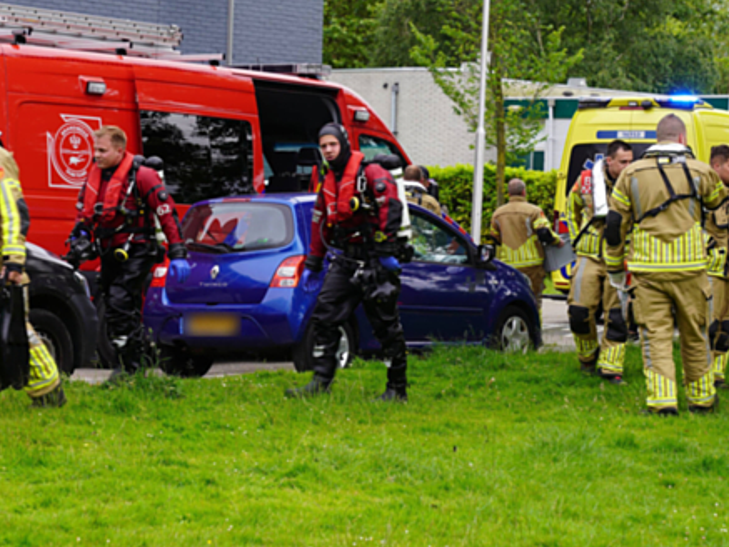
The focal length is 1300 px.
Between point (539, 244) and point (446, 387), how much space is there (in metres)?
3.97

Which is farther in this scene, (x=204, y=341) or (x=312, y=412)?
(x=204, y=341)

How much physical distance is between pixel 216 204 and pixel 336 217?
7.18ft

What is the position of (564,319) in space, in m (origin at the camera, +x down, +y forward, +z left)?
(0.64, 18.10, -2.79)

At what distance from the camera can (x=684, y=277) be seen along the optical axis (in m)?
8.11

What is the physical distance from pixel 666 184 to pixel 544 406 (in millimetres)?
1759

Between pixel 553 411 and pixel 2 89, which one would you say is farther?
pixel 2 89

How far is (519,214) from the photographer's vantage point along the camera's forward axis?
43.1ft

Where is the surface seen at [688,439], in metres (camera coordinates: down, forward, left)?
(0.94, 7.29, -1.82)

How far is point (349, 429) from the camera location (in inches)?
298

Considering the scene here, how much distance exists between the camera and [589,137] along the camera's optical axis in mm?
15388

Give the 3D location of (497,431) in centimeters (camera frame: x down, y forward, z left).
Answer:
(93, 770, -79)

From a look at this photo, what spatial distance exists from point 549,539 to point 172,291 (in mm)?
5609

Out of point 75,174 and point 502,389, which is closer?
point 502,389

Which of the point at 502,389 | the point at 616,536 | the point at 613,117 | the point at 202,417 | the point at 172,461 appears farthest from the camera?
the point at 613,117

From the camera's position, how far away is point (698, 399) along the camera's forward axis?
8.35 meters

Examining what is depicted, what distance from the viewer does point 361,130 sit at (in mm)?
14693

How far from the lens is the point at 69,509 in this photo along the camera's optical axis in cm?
548

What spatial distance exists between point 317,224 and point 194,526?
365 cm

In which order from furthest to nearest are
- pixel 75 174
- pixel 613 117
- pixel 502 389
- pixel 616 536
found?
pixel 613 117 → pixel 75 174 → pixel 502 389 → pixel 616 536

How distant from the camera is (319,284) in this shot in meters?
9.98

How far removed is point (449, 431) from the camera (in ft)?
25.3

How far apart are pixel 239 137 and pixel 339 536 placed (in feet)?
27.0
